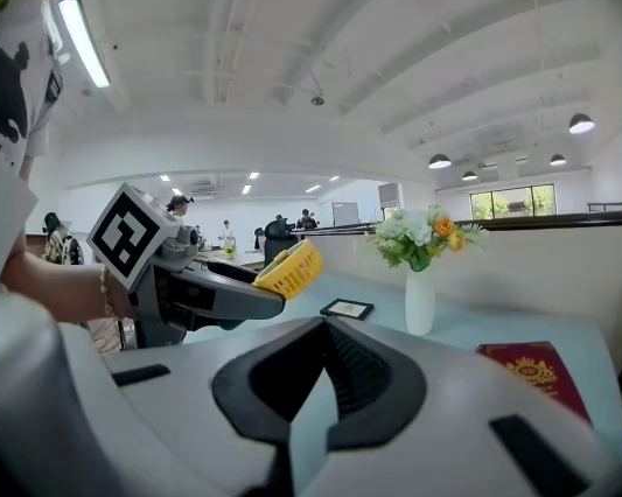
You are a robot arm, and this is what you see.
Question: What's the distance to the fan at pixel 287,268 from the camera position?
Answer: Roughly 0.17 meters.

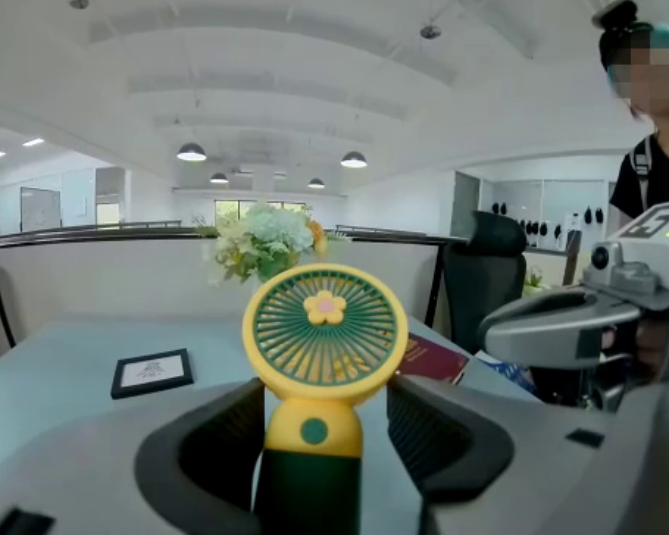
Question: What's the distance to pixel 136,297 from the camera position?
Answer: Roughly 0.53 meters.

